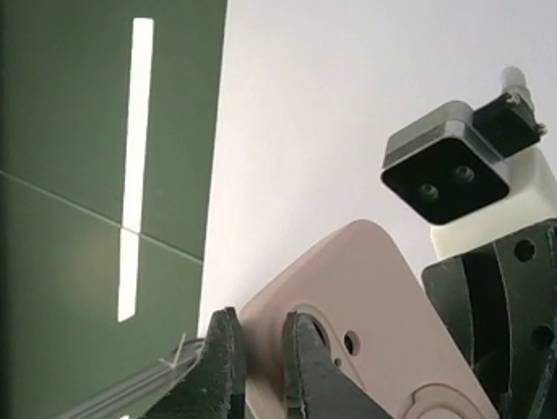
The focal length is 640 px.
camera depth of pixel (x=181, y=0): 80.0 inches.
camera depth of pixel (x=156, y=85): 86.1 inches.
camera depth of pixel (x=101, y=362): 110.5 inches.
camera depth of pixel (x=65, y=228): 105.7 inches.
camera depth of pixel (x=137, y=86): 88.4 inches.
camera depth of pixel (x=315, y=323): 6.3 inches.
